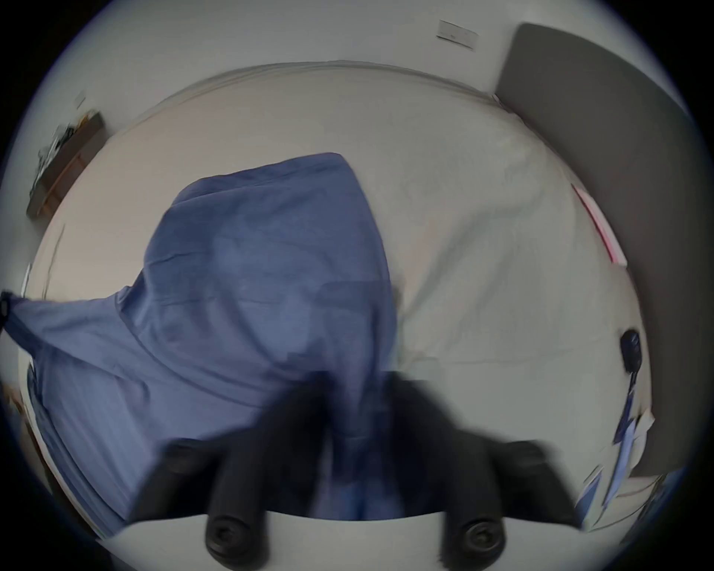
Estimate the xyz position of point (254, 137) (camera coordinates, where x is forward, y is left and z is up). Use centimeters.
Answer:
(20.3, 13.0, 18.8)

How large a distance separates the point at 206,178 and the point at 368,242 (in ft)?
0.535

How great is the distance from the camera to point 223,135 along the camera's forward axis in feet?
0.689

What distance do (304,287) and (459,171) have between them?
214 mm

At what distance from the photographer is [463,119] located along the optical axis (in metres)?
0.299

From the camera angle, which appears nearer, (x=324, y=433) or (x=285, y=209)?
(x=324, y=433)

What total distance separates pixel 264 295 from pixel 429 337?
103mm

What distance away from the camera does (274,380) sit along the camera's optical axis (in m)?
0.101

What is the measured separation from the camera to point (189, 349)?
0.326 feet

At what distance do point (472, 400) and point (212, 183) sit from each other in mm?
261

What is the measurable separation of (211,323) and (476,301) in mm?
177

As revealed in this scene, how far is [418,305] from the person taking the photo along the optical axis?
12.9 centimetres

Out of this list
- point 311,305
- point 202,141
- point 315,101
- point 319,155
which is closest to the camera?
point 311,305

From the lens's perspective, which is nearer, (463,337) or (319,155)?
(463,337)

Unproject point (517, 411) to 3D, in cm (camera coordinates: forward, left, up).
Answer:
(10.3, -11.4, -8.9)

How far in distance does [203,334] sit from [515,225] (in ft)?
0.928

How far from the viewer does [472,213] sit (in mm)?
170

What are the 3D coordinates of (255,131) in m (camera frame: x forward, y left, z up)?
(0.212, 0.137, 0.208)

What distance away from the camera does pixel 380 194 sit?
16.7 cm

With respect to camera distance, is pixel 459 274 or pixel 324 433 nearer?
pixel 324 433

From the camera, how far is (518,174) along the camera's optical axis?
227 millimetres

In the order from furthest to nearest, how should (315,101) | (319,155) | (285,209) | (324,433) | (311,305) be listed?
(315,101)
(319,155)
(285,209)
(311,305)
(324,433)

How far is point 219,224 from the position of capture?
0.130 m
